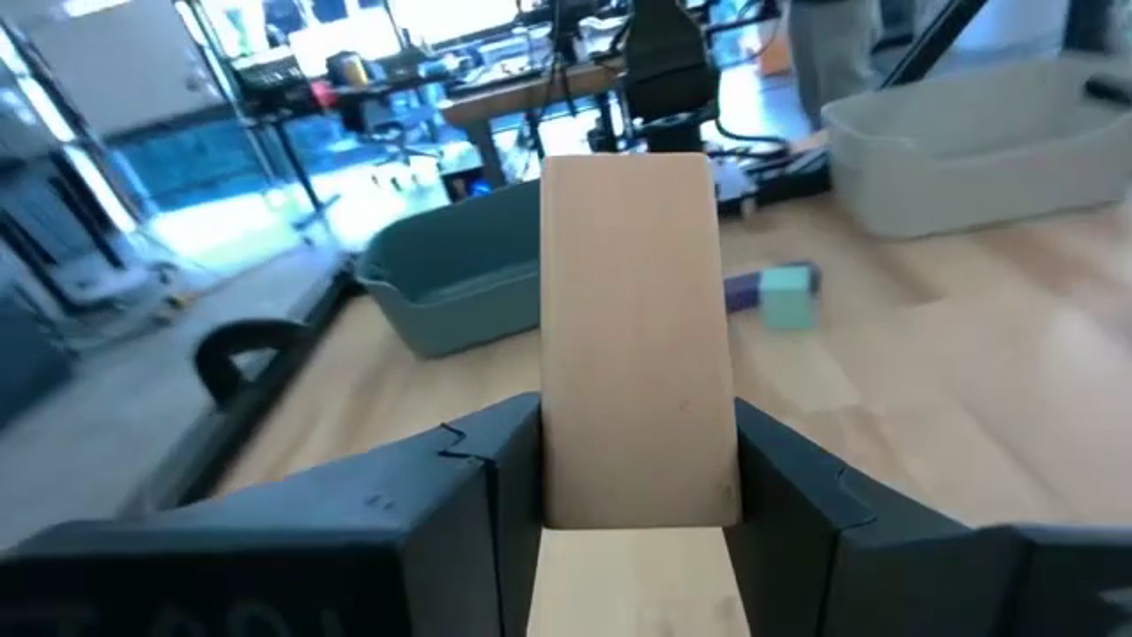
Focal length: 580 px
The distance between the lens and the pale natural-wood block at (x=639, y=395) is 8.8 centimetres.
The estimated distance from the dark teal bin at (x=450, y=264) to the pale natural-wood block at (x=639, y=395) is 47.0 centimetres.
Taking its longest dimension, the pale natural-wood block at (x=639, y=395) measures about 5.9 centimetres.
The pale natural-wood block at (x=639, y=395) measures 2.9 centimetres across.
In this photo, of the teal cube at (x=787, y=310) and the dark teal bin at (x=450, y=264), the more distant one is the dark teal bin.
